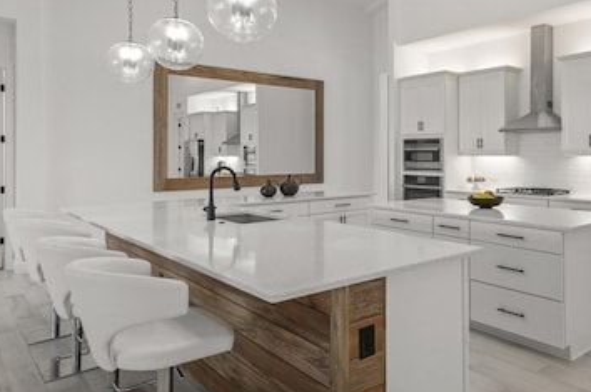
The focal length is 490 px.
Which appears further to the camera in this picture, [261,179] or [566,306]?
[261,179]

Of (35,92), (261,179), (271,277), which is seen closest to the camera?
(271,277)

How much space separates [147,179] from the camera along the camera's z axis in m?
6.33

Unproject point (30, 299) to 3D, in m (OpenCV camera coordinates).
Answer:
(-2.25, 0.87, 4.97)

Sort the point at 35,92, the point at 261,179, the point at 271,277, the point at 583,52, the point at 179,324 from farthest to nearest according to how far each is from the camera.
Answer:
the point at 261,179
the point at 35,92
the point at 583,52
the point at 179,324
the point at 271,277

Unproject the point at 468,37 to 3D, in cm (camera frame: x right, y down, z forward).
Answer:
(209, -192, 556)

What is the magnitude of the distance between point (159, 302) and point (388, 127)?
16.7ft

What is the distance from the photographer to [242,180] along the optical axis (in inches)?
278

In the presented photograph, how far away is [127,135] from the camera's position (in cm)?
617

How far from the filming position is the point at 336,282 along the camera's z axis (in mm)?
1661

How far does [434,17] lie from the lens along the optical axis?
549 centimetres

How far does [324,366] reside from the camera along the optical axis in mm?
1920

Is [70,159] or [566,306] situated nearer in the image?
[566,306]

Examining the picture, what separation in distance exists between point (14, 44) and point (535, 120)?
5.80 meters

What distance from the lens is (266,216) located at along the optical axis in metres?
3.66

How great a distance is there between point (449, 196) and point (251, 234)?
12.1ft

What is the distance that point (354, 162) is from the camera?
26.3 ft

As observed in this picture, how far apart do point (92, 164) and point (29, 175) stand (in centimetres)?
59

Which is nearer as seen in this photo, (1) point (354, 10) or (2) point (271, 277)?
(2) point (271, 277)

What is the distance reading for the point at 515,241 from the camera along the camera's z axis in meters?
3.01

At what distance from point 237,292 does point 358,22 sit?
6395 millimetres

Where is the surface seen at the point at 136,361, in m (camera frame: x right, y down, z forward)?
(-0.52, 0.55, 1.88)

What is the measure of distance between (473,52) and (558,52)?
1.22 m
